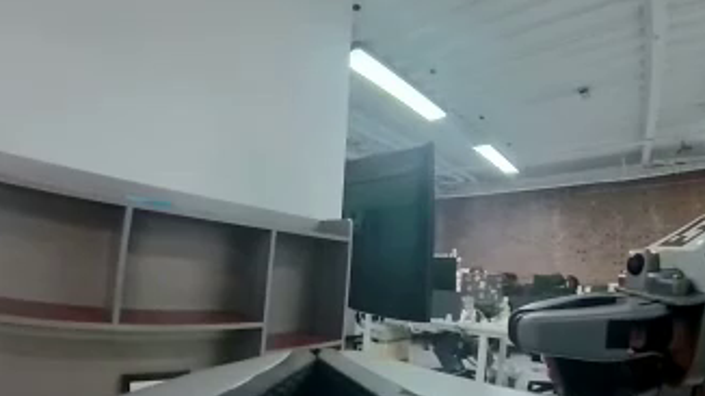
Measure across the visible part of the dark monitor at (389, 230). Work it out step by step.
Actual span ≈ 69.6 cm
Endpoints: (389, 152), (389, 317)
Span in the image = 317 − 152 = 165 px
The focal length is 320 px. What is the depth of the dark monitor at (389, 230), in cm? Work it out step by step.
Depth = focal length × actual span ÷ span in the image = 320 × 69.6 ÷ 165 = 135.0 cm
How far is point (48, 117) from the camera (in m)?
0.552
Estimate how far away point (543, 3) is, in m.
1.752
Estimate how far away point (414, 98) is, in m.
2.379
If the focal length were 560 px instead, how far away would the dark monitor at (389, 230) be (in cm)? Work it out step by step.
Depth = focal length × actual span ÷ span in the image = 560 × 69.6 ÷ 165 = 236.2 cm
